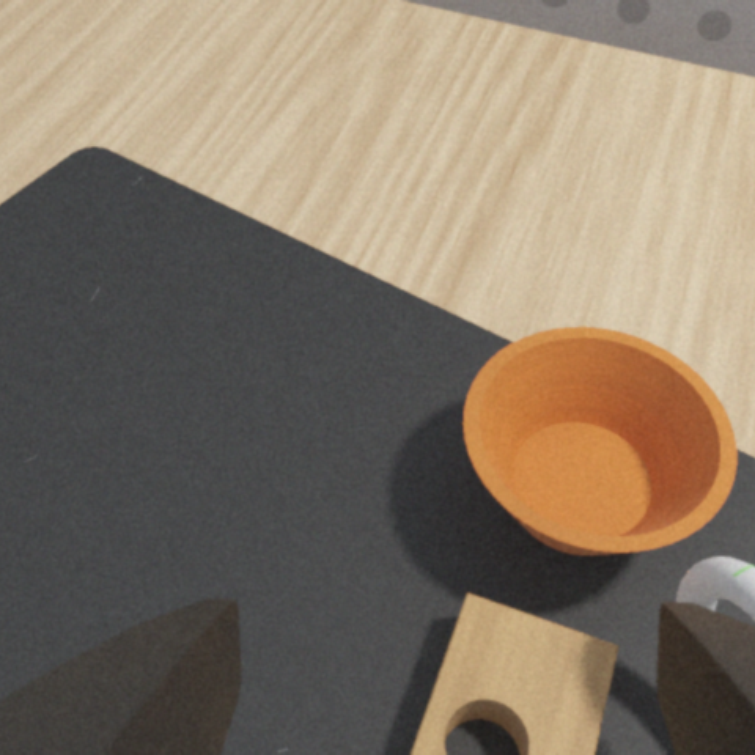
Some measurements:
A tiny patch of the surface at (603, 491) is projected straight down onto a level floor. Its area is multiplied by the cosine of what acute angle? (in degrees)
About 0 deg
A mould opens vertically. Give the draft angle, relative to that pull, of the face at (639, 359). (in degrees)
About 27 deg
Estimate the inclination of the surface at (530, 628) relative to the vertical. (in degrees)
About 90 deg
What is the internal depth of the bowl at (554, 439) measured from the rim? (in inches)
About 1 inch
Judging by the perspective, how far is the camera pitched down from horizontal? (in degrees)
About 52 deg
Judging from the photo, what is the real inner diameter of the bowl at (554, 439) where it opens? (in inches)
About 3 inches
